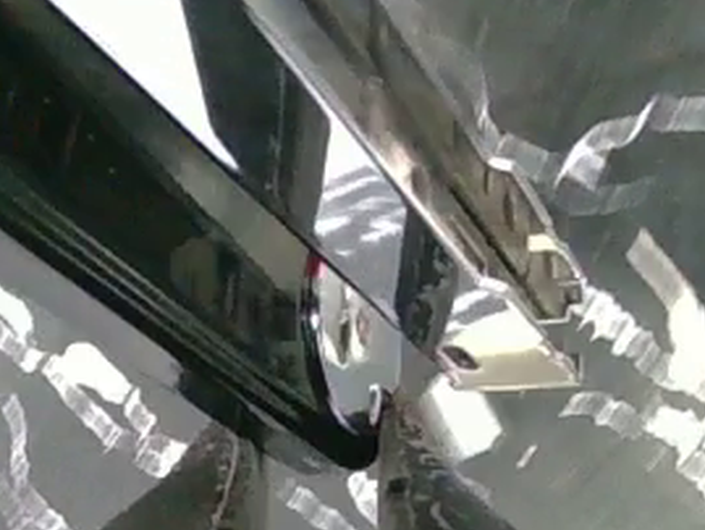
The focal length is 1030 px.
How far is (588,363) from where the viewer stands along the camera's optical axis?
0.809 feet

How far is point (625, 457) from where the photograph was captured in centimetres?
24.7

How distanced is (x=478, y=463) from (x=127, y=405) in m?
0.118

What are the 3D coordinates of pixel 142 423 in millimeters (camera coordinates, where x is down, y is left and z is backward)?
(50, 66, -318)

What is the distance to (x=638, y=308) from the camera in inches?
9.41

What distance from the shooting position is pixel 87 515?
0.338 metres

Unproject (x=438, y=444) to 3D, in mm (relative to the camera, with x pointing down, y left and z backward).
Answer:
(48, -23, -270)

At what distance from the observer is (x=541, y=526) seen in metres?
0.261

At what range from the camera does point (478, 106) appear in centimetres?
24.8

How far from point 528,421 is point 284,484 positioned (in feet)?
0.262

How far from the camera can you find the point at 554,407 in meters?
0.253

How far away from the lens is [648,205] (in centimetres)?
23.3

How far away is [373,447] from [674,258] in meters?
0.120

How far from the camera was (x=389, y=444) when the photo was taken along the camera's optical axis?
0.398 feet

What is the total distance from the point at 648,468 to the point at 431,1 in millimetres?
124

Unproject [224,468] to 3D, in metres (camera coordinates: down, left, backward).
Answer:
(0.022, 0.014, -0.110)

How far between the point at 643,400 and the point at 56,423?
193 mm
